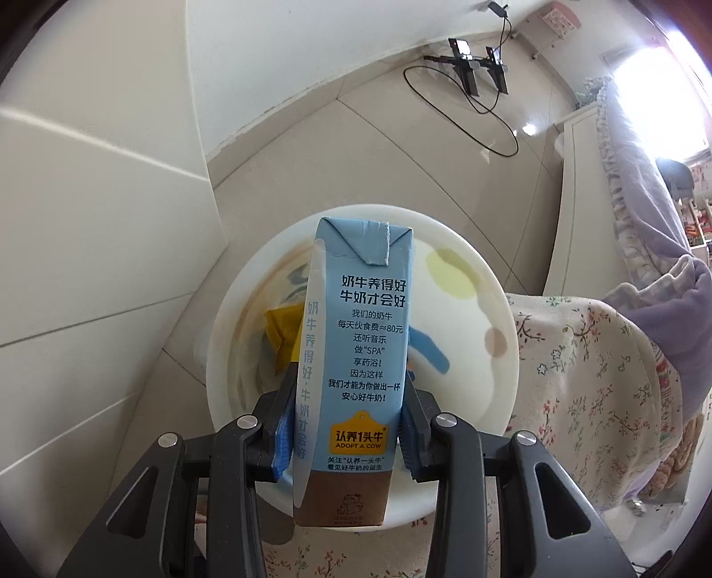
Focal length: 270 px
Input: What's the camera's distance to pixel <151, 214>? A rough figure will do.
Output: 15 centimeters
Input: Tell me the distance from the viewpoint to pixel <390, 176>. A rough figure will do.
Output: 53 centimeters
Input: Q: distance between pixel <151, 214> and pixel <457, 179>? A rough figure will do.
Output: 66 centimeters
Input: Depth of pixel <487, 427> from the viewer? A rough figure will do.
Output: 16 centimeters
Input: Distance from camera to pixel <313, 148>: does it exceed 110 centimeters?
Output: nope
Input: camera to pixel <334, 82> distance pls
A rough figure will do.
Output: 43 centimeters
